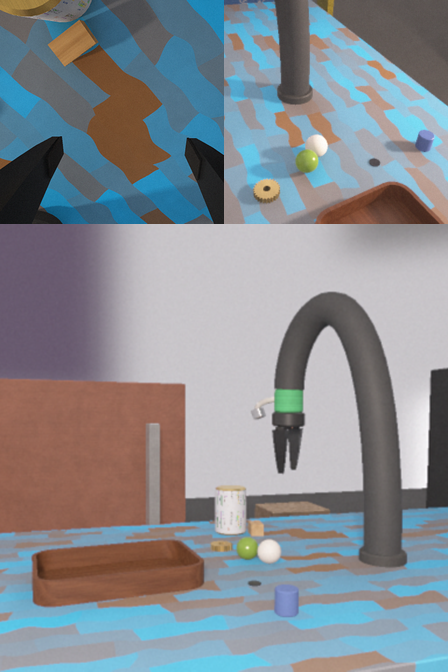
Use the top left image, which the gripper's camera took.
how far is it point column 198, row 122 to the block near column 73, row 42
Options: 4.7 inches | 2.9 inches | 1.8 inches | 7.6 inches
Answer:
7.6 inches
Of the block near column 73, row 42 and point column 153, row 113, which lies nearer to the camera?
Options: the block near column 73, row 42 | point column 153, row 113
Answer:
the block near column 73, row 42
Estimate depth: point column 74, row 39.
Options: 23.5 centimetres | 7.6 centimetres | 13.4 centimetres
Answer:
23.5 centimetres
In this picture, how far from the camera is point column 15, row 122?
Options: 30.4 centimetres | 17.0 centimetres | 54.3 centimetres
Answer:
30.4 centimetres
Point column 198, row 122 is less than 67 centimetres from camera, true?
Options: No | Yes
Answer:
Yes
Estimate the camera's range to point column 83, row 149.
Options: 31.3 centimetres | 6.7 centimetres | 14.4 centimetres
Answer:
31.3 centimetres
